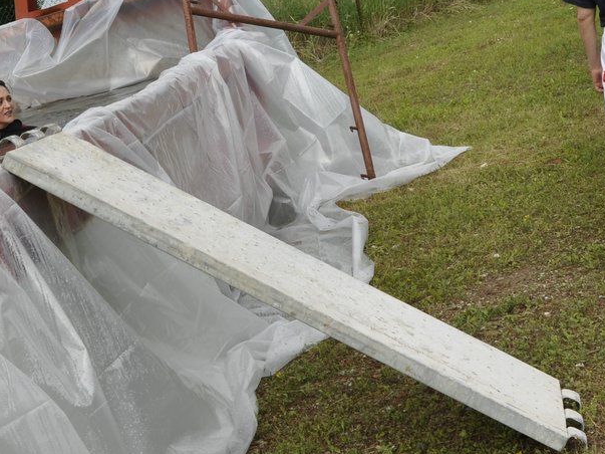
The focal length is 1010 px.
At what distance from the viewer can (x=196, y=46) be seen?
7.41 metres

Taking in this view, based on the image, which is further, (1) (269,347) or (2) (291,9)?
(2) (291,9)

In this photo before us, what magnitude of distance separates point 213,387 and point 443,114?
580 centimetres

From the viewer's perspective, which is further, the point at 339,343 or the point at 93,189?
the point at 339,343

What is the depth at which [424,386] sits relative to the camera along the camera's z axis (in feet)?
14.1

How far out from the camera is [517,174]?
684 centimetres

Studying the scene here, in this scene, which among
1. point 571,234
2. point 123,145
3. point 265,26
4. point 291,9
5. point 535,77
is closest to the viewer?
point 123,145

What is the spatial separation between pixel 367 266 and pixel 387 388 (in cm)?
149

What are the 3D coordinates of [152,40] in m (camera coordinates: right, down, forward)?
(-1.40, -1.73, 9.23)

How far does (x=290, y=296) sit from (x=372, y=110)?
741cm

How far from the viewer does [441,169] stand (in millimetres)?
7590

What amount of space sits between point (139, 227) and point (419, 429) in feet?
4.25

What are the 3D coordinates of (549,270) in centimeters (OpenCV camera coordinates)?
(118, 20, 509)

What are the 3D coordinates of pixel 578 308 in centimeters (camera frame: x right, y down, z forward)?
(118, 35, 457)

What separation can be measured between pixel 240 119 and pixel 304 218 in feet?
2.57

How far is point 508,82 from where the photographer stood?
10.1m

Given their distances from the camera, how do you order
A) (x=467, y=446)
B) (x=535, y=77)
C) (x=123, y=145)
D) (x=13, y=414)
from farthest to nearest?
(x=535, y=77) → (x=123, y=145) → (x=467, y=446) → (x=13, y=414)

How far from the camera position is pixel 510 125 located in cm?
836

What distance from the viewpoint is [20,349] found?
10.5 feet

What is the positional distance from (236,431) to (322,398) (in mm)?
458

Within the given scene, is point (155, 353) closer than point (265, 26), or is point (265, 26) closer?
point (155, 353)

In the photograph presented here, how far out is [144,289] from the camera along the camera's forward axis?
4.34m

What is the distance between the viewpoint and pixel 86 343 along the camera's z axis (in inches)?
140
